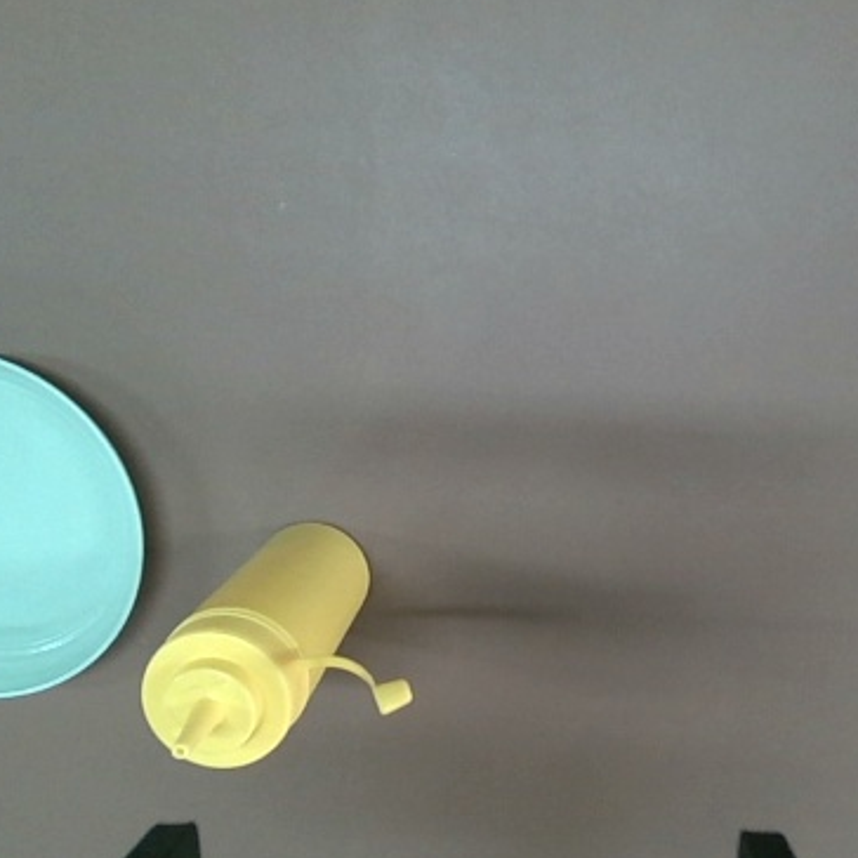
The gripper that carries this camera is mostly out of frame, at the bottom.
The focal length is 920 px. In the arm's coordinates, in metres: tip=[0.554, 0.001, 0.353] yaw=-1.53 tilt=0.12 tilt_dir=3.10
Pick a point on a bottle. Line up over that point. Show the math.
Bottle: at (262, 639)
Going straight down, the gripper lands at: (518, 477)
Offset right in the image: about -0.102 m
Offset up in the image: about -0.037 m
Image right, in the arm's axes = (cos(yaw), sin(yaw)) = (cos(-1.53), sin(-1.53)) = (0.041, -0.999)
Image up, in the arm's axes = (-sin(yaw), cos(yaw)) = (0.999, 0.041)
Move = offset right * image right + offset up * image up = -0.102 * (0.041, -0.999) + (-0.037) * (0.999, 0.041) = (-0.041, 0.100) m
Goal = tip + move = (0.554, 0.001) + (-0.041, 0.100) = (0.513, 0.101) m
Length of the move = sqrt((-0.041)^2 + 0.100^2) = 0.108 m
Lined up already (within 0.02 m)? 0.108 >= 0.02, so no
